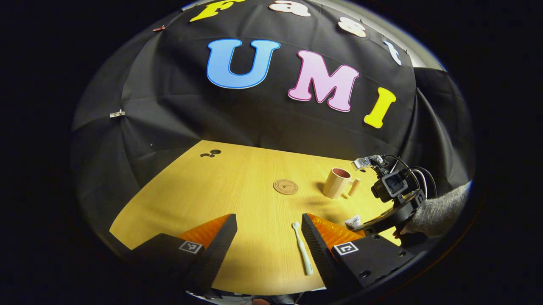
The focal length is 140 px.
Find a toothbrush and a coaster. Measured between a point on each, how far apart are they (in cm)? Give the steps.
Toothbrush: at (303, 249), depth ≈ 22.3 cm
Coaster: at (285, 186), depth ≈ 46.3 cm
Gap in the image plane ≈ 11.0 cm
Depth gap = 46.3 − 22.3 = 24.0 cm
Straight-line distance = √(gap in the image plane² + depth gap²) = √(11.0² + 24.0²) = 26.4 cm
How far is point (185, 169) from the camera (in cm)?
43.1
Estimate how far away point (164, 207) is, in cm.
24.7
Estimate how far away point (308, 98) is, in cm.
58.4
